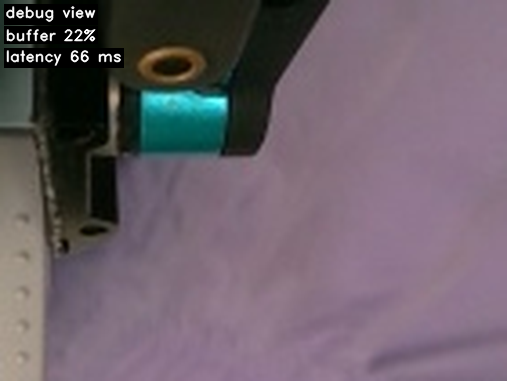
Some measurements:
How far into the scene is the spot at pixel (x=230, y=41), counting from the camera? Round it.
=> ~7 centimetres
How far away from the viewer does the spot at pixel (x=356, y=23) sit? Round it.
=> ~22 centimetres
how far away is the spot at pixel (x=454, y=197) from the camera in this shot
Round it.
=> ~26 centimetres
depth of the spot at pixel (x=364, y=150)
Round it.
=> ~25 centimetres
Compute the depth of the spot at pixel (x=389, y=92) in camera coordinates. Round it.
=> ~24 centimetres
